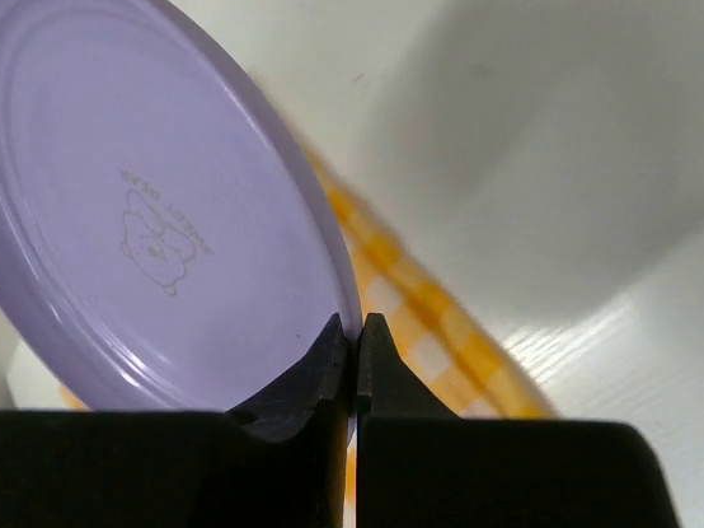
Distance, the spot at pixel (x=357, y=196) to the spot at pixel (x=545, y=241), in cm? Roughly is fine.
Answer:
~14 centimeters
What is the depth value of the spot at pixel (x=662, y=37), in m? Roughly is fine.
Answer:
That's 0.24 meters.
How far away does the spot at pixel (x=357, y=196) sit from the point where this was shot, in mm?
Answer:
The camera is 370 millimeters from the spot at pixel (x=357, y=196).
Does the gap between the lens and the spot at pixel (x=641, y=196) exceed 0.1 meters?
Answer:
Yes.
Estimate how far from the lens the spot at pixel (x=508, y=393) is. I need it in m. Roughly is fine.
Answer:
About 0.30 meters.
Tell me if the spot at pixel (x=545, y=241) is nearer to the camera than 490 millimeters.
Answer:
Yes.
